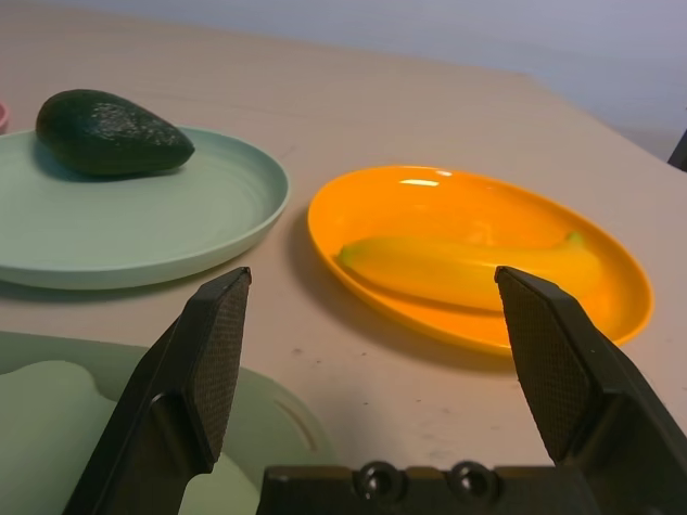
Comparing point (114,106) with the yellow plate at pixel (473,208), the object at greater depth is the yellow plate at pixel (473,208).
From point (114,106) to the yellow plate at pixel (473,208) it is 24.2cm.
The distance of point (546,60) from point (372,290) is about 73.3cm.
